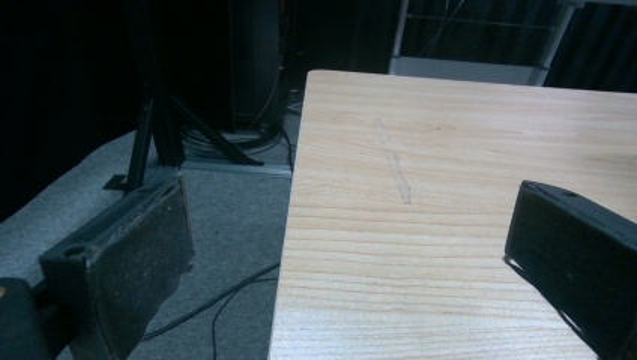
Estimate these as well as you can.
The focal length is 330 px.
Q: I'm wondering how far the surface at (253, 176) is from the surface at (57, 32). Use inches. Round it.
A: 33 inches
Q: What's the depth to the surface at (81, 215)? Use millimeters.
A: 1127 millimeters
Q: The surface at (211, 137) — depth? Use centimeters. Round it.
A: 133 centimeters
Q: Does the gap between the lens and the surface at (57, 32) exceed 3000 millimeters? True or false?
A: False
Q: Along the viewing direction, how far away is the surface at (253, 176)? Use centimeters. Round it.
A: 144 centimeters
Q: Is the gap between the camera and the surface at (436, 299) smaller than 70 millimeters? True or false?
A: False
